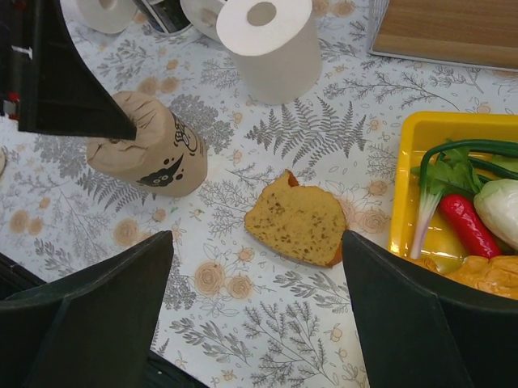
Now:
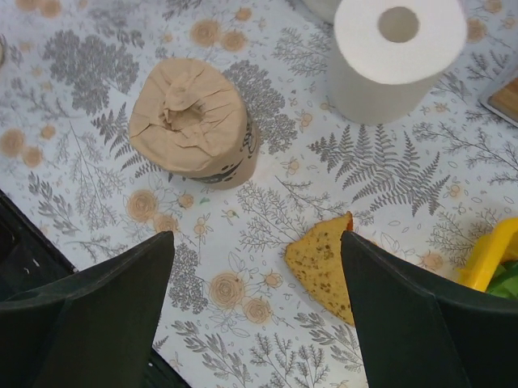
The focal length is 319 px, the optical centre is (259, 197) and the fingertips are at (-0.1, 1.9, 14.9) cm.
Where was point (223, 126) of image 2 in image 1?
[151, 125]
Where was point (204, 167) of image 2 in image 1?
[143, 161]
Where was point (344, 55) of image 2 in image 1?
[232, 50]
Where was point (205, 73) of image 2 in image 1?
[132, 96]
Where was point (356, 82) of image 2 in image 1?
[252, 65]
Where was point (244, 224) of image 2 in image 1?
[210, 216]
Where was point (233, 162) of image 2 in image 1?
[173, 156]
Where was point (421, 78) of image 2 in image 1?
[292, 36]
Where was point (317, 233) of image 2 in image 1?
[266, 196]
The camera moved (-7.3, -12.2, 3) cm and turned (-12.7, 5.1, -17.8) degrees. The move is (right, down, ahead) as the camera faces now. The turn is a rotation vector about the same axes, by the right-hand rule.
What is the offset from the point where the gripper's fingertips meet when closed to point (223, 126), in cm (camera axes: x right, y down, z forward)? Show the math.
Same point in image 1: (151, 125)
Lens distortion: small
With the camera's turn undone = (151, 125) rotated by (12.7, -5.1, 17.8) degrees = (150, 3)
Disparity in y = 3 - 126 = -123 px
Pixels from centre = 3 - 197 = -194 px
Depth = (focal length * move down - pixels from centre * move ahead) / disparity = (319 * (-12.2) - (-194) * 3) / (-123) = (-3891.8 - (-582)) / (-123) = -3309.8 / (-123) = 26.9 cm
Right of the camera = (x - centre x) * depth / focal length = (223 - 259) * 26.9 / 319 = -3.0 cm
Down from the camera = (y - centre y) * depth / focal length = (126 - 197) * 26.9 / 319 = -6.0 cm
Offset = (right, down, depth) - fingertips = (-3.0, -6.0, 26.9) - (-0.1, 1.9, 14.9) = (-2.9, -7.9, 12.0) cm
Would closing now pinch that exact spot? no
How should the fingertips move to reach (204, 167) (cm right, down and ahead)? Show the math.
Same point in image 1: (143, 161)
Lens distortion: small
With the camera's turn undone = (143, 161) rotated by (12.7, -5.1, 17.8) degrees = (131, 42)
Disparity in y = 42 - 167 = -125 px
Pixels from centre = 42 - 197 = -155 px
Depth = (focal length * move down - pixels from centre * move ahead) / disparity = (319 * (-12.2) - (-155) * 3) / (-125) = (-3891.8 - (-465)) / (-125) = -3426.8 / (-125) = 27.4 cm
Right of the camera = (x - centre x) * depth / focal length = (204 - 259) * 27.4 / 319 = -4.7 cm
Down from the camera = (y - centre y) * depth / focal length = (167 - 197) * 27.4 / 319 = -2.6 cm
Offset = (right, down, depth) - fingertips = (-4.7, -2.6, 27.4) - (-0.1, 1.9, 14.9) = (-4.6, -4.5, 12.5) cm
Would closing now pinch that exact spot? no
